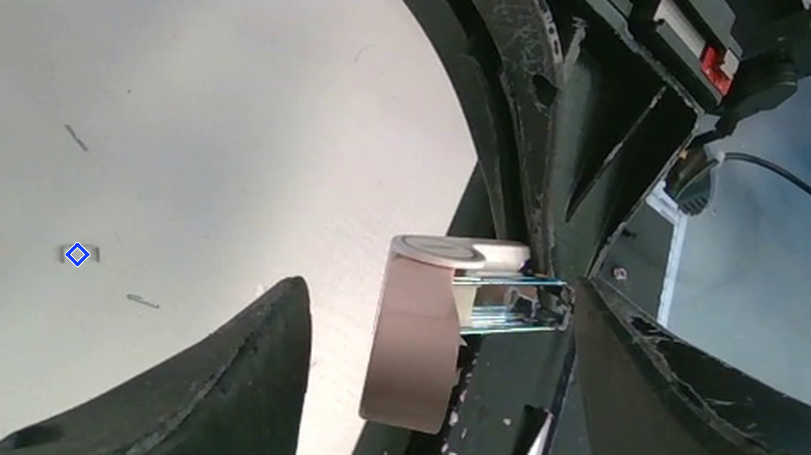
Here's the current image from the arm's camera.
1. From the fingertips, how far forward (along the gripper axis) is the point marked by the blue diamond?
3.2 in.
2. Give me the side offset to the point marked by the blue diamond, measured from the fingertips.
Left: 5.5 in.
